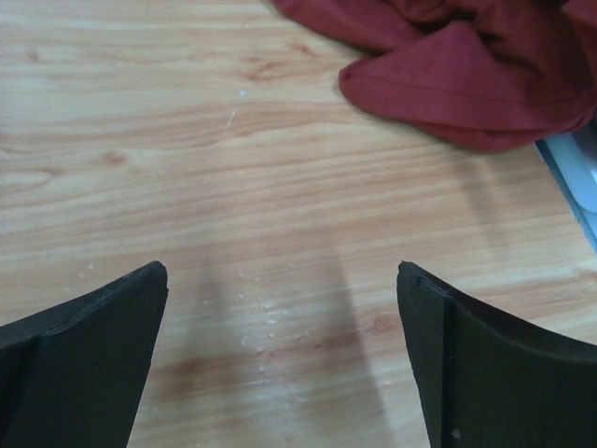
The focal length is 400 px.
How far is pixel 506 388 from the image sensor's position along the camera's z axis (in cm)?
7.3

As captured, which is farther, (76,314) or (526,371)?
(76,314)

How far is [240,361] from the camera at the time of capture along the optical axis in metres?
0.18

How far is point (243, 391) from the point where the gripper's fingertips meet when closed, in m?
0.06

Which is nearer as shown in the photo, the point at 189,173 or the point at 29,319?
the point at 29,319

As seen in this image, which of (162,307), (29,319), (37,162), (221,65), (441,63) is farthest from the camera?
(221,65)

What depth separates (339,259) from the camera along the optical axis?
0.21m

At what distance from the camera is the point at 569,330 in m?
0.21

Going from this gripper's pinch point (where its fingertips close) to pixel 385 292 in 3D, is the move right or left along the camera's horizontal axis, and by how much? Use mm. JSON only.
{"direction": "right", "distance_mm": 51}

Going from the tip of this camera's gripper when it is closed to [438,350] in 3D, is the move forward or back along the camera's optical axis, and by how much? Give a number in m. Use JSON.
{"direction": "back", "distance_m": 0.042}

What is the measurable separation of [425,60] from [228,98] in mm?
115

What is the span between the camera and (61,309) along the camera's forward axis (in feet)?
0.32

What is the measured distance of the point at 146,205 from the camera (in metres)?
0.20

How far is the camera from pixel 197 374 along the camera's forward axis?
0.565ft

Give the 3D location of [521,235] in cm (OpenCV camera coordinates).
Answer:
(13.1, 0.7, 23.4)

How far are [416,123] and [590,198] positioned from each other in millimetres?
129

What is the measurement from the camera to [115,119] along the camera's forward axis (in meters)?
0.22

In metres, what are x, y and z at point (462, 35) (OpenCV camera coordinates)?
(0.091, -0.105, 0.222)

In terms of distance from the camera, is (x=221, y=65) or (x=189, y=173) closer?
(x=189, y=173)

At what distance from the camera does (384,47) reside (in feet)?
0.81

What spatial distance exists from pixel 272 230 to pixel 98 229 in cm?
8.4

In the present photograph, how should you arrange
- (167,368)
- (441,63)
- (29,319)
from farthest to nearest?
(441,63), (167,368), (29,319)

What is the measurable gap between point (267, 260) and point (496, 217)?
0.14 metres

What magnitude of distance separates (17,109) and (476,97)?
0.25m

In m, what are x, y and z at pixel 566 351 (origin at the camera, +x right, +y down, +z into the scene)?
(0.048, 0.023, 0.071)

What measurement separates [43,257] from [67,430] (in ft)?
0.39

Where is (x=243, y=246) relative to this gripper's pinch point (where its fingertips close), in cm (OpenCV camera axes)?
(-2.1, -0.7, 5.1)
